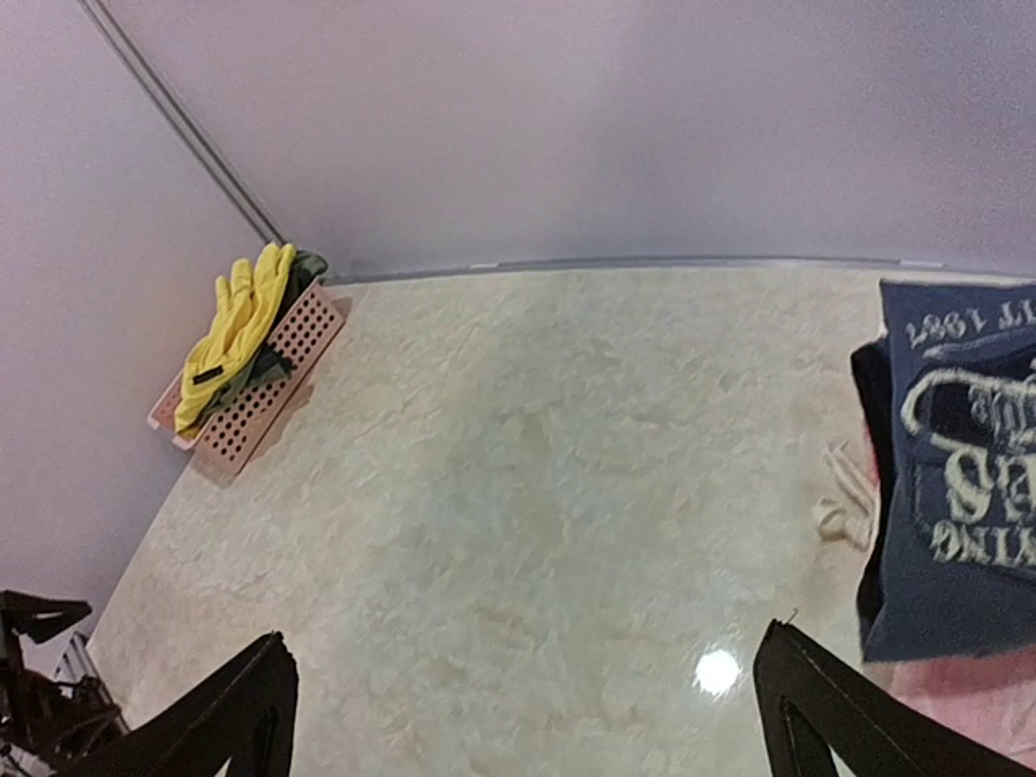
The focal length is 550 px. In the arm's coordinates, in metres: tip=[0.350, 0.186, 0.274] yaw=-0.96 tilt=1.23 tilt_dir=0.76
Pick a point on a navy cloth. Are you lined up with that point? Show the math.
Navy cloth: at (959, 549)
Where the gripper would land if lowered straight down: (708, 752)
Error right in the image ≈ 0.145 m
Error up in the image ≈ 0.047 m
Image right, in the arm's axes = (cos(yaw), sin(yaw)) = (cos(-0.96), sin(-0.96)) = (0.574, -0.819)
Image up, in the arm's axes = (-sin(yaw), cos(yaw)) = (0.819, 0.574)
Move = error right × image right + error up × image up = 0.145 × (0.574, -0.819) + 0.047 × (0.819, 0.574) = (0.122, -0.092) m
New position = tip + move = (0.350, 0.186) + (0.122, -0.092) = (0.472, 0.094) m
Length of the move = √(0.122² + (-0.092)²) = 0.153 m
Lined up (within 0.02 m)? 0.153 ≥ 0.02, so no
